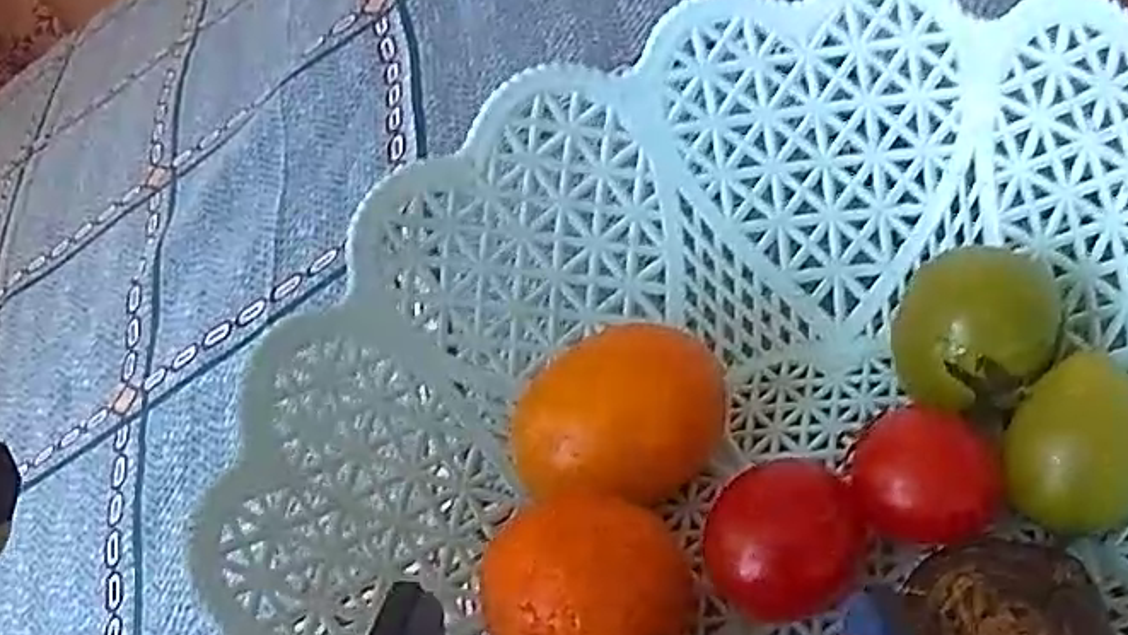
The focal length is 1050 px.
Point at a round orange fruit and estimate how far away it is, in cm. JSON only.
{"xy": [622, 412], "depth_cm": 19.8}
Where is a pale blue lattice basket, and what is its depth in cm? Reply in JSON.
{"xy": [753, 188], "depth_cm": 23.1}
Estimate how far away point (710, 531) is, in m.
0.185
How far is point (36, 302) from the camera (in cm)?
42.3
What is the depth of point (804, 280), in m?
0.230
